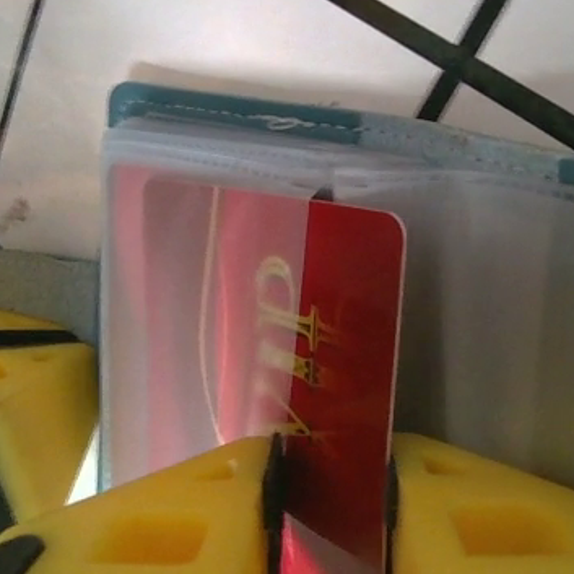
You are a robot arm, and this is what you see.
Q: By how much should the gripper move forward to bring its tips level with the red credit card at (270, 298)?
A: Roughly 1.1 centimeters.
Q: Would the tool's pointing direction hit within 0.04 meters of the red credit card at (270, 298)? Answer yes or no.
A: yes
